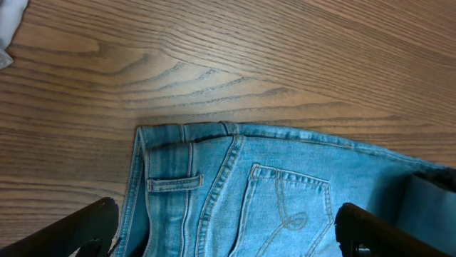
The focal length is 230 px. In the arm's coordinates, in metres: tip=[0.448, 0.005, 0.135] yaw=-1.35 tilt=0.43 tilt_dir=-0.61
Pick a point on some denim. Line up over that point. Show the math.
Denim: pixel (239, 188)
Where the gripper would land: (185, 146)
Gap right in the image ≈ 0.052 m
Gap up in the image ≈ -0.050 m
Image right, in the arm's axes = (cos(yaw), sin(yaw)) = (cos(-1.35), sin(-1.35)) = (0.219, -0.976)
Image up, in the arm's axes = (-sin(yaw), cos(yaw)) = (0.976, 0.219)
Move = gap right × image right + gap up × image up = 0.052 × (0.219, -0.976) + (-0.050) × (0.976, 0.219) = (-0.037, -0.062) m
New position = tip + move = (0.448, 0.005) + (-0.037, -0.062) = (0.411, -0.057) m
Distance to move = √((-0.037)² + (-0.062)²) = 0.072 m
Lined up already (within 0.02 m)? 0.072 ≥ 0.02, so no
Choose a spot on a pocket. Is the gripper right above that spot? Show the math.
Pocket: pixel (287, 218)
Where the gripper would land: (185, 146)
Gap right in the image ≈ 0.117 m
Gap up in the image ≈ -0.100 m
Image right, in the arm's axes = (cos(yaw), sin(yaw)) = (cos(-1.35), sin(-1.35)) = (0.219, -0.976)
Image up, in the arm's axes = (-sin(yaw), cos(yaw)) = (0.976, 0.219)
Move = gap right × image right + gap up × image up = 0.117 × (0.219, -0.976) + (-0.100) × (0.976, 0.219) = (-0.072, -0.136) m
New position = tip + move = (0.448, 0.005) + (-0.072, -0.136) = (0.376, -0.131) m
Distance to move = √((-0.072)² + (-0.136)²) = 0.154 m
Lined up (within 0.02 m)? 0.154 ≥ 0.02, so no
